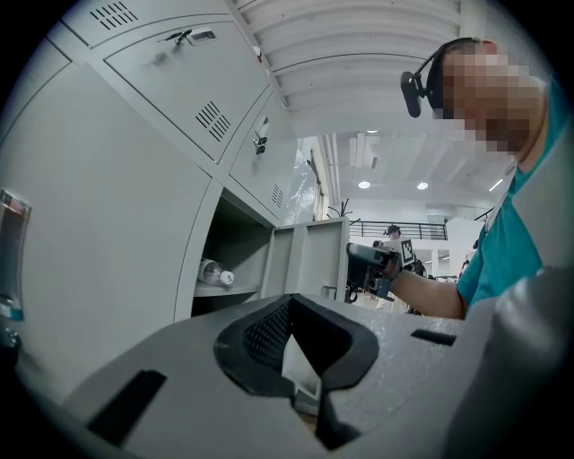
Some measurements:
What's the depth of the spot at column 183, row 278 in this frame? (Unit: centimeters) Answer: Seen from the camera, the spot at column 183, row 278 lies at a depth of 17 cm.
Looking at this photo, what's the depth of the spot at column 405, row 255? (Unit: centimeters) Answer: From the viewpoint of this photo, the spot at column 405, row 255 is 26 cm away.
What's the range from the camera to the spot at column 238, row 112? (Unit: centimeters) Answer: Looking through the camera, the spot at column 238, row 112 is about 25 cm away.
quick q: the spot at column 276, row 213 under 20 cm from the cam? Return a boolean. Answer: false
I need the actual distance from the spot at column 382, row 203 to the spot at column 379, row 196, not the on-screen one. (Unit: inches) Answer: Taking depth into account, the spot at column 382, row 203 and the spot at column 379, row 196 are 15 in apart.
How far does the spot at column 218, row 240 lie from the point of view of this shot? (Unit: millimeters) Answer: In this image, the depth of the spot at column 218, row 240 is roughly 559 mm.
